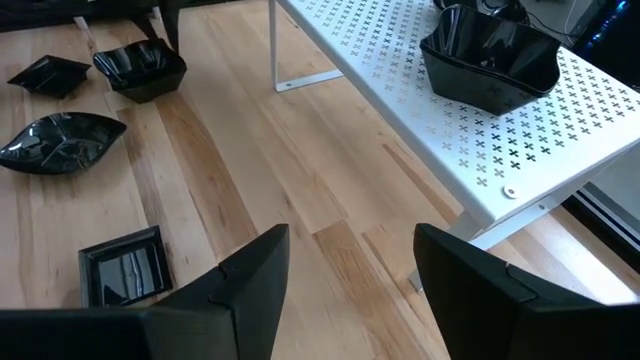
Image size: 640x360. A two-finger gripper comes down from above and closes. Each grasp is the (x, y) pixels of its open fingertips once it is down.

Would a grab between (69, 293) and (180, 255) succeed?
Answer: Yes

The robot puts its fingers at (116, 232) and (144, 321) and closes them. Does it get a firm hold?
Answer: Yes

